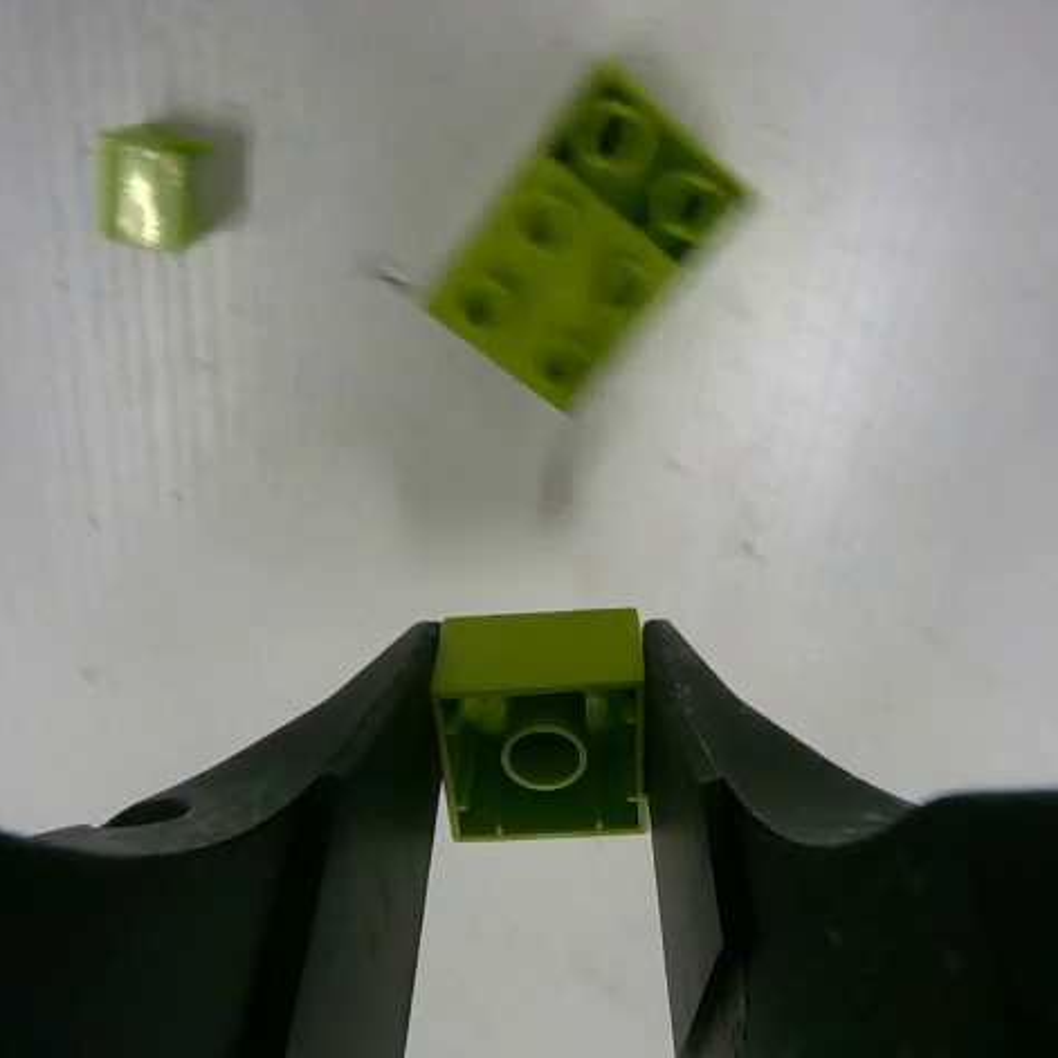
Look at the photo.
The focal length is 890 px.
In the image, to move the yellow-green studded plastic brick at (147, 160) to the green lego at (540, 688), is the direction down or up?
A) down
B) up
A
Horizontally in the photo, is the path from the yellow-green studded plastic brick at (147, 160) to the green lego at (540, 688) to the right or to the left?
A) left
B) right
B
